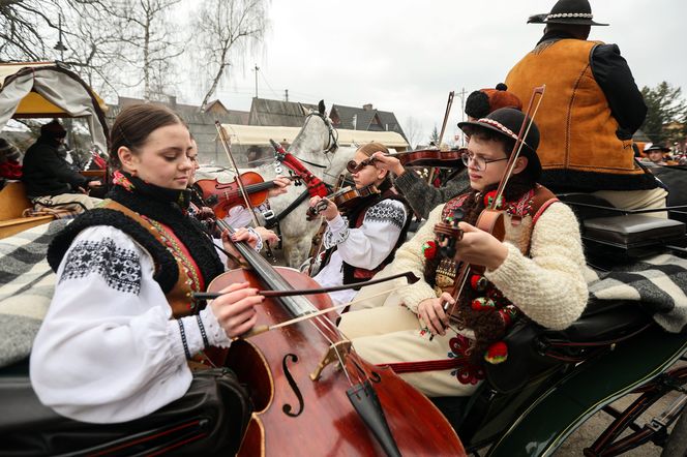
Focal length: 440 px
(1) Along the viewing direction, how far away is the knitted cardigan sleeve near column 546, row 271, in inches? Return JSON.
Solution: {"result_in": 41.6}
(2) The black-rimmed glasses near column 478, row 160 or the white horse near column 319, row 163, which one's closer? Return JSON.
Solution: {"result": "black-rimmed glasses"}
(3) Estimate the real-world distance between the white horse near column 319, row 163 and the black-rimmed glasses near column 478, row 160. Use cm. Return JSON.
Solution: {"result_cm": 217.9}
